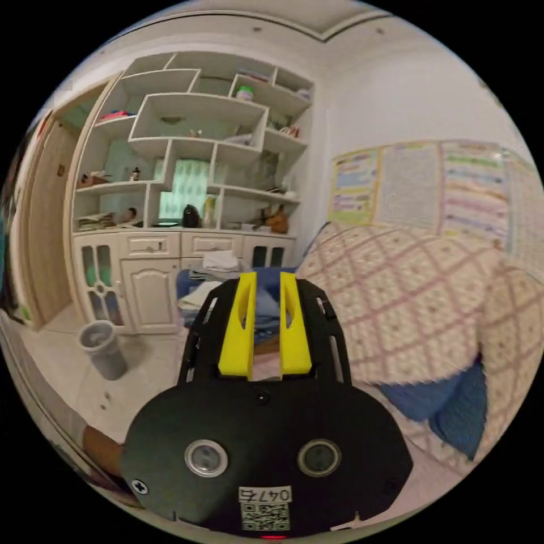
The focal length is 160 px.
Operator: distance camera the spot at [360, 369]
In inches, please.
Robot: Maybe 19.1 in.
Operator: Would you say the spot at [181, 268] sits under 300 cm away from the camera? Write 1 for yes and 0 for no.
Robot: 1
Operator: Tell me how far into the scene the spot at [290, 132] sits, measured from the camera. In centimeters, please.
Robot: 128.1 cm, roughly.
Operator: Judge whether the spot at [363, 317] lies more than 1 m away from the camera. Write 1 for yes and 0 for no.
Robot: 0
